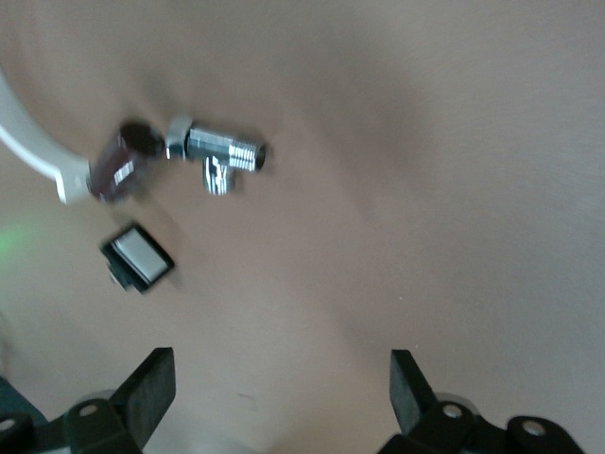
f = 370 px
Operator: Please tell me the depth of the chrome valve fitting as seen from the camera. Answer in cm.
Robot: 21.0cm or so.
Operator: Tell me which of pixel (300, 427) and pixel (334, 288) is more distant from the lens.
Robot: It would be pixel (300, 427).
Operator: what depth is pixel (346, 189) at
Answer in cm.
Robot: I'd say 21.7cm.
